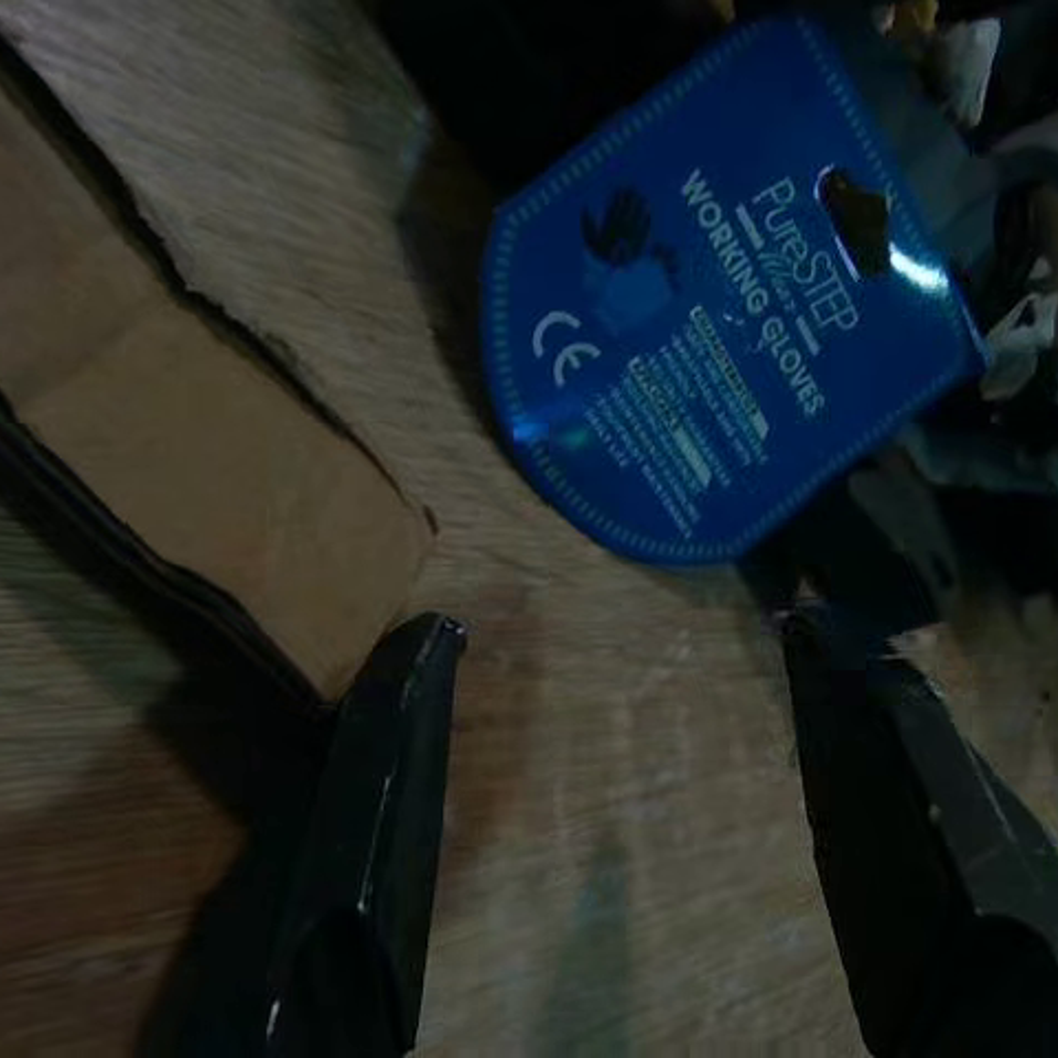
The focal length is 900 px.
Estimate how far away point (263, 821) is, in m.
0.093
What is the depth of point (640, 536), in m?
0.135
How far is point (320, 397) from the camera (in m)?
0.097
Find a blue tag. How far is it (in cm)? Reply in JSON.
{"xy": [697, 358], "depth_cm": 12.6}
